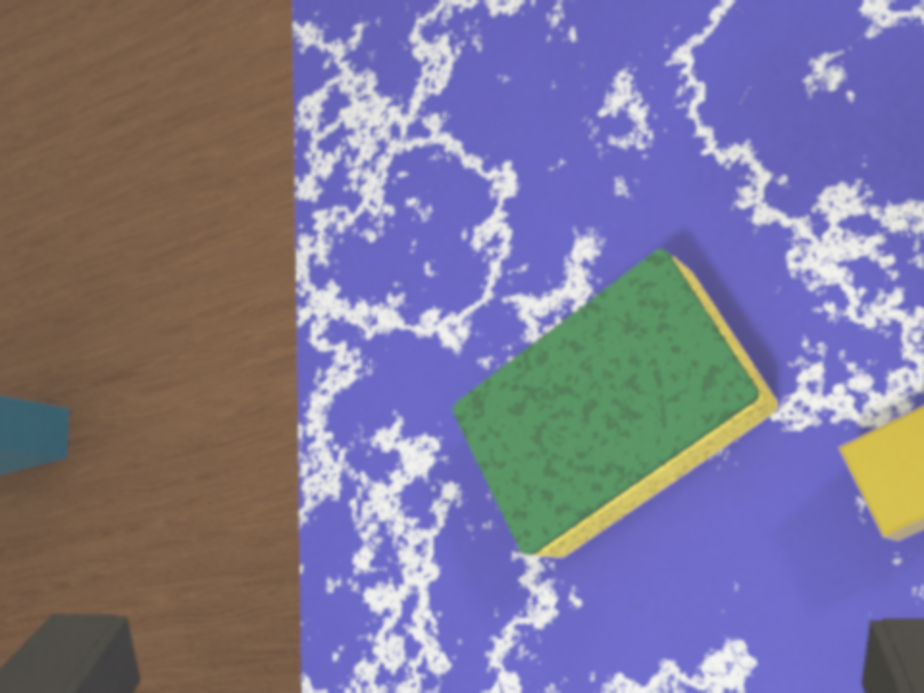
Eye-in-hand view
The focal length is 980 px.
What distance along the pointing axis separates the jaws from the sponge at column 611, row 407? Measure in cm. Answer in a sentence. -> In the gripper's forward direction, the gap from the tips to the sponge at column 611, row 407 measures 23.3 cm.
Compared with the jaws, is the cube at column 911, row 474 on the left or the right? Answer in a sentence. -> Relative to the end effector, the cube at column 911, row 474 falls on the right.
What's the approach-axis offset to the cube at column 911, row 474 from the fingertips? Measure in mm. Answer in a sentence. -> Counting only the direction the gripper points, the cube at column 911, row 474 is ahead of the jaw tips by 178 mm.
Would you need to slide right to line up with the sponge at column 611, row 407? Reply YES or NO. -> YES
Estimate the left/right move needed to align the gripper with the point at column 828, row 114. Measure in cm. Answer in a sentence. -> Centering the tool tip on the point at column 828, row 114 calls for a sideways translation of 10.2 cm right.
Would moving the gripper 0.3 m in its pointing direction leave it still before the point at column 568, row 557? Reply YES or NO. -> NO
